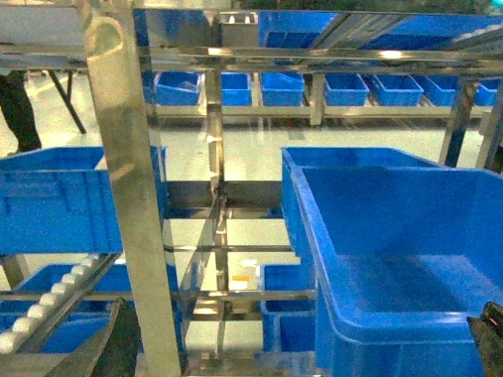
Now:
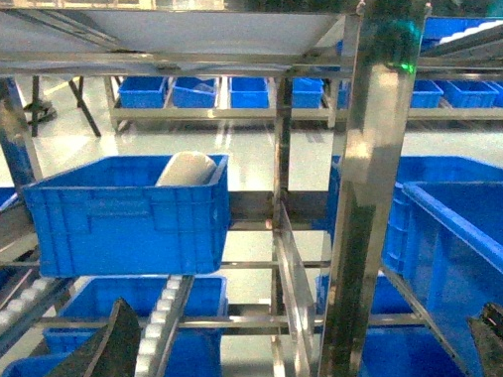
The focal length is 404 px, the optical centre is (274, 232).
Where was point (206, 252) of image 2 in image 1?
[117, 232]
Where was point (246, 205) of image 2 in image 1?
[187, 195]
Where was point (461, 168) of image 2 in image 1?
[391, 158]
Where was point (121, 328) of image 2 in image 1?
on the gripper
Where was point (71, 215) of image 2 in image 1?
out of view
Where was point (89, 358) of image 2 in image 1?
on the gripper
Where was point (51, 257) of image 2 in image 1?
out of view
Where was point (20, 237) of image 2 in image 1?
out of view
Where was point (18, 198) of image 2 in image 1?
out of view
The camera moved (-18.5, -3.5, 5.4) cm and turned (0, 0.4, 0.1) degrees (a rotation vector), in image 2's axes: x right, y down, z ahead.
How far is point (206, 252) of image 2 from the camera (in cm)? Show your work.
Same point in image 1: (117, 232)
Lens distortion: small
Corrected for the turn = (117, 232) rotated by (0, -0.4, -0.1) degrees = (114, 232)
Shift in x = 114 - 206 = -92 px
Pixels from centre = 114 - 274 = -160 px
Depth = (focal length * move right - pixels from centre * move ahead) / shift = (404 * (-18.5) - (-160) * 5.4) / (-92) = (-7474 - (-864)) / (-92) = -6610 / (-92) = 71.8 cm
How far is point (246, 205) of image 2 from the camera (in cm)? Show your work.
Same point in image 1: (187, 195)
Lens distortion: small
Corrected for the turn = (187, 195) rotated by (0, -0.4, -0.1) degrees = (184, 195)
Shift in x = 184 - 246 = -62 px
Pixels from centre = 184 - 274 = -90 px
Depth = (focal length * move right - pixels from centre * move ahead) / shift = (404 * (-18.5) - (-90) * 5.4) / (-62) = (-7474 - (-486)) / (-62) = -6988 / (-62) = 112.7 cm
